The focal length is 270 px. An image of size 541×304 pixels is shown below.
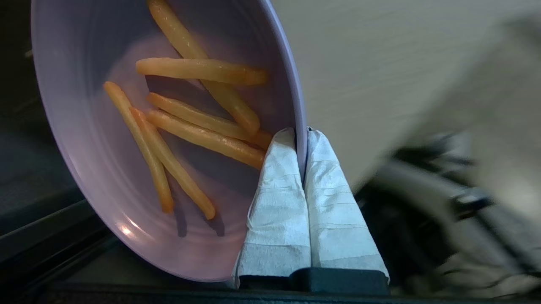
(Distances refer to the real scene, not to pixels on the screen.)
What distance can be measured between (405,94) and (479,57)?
62mm

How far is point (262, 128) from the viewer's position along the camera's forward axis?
0.485ft

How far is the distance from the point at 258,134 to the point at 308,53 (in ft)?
0.448

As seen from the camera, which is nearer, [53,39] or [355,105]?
[53,39]

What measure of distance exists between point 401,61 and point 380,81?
2.3 centimetres

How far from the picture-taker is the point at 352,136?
25.6cm

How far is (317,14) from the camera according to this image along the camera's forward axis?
9.42 inches

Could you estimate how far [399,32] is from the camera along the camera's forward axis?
0.228 metres

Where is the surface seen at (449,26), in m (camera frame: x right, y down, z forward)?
(0.145, -0.104, 0.218)

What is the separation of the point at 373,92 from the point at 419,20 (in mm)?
66

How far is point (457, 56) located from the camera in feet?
0.729

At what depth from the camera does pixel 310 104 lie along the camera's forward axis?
0.845 feet

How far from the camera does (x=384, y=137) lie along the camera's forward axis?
25.0 cm

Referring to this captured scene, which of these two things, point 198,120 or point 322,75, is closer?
point 198,120

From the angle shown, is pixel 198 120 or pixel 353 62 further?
pixel 353 62

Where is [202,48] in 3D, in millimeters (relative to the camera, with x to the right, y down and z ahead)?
(-37, -57, 145)

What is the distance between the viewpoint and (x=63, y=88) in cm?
17.1
